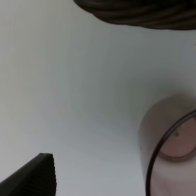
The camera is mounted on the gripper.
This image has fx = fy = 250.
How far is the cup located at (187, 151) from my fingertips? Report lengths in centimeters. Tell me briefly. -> Estimated at 9.1 cm.
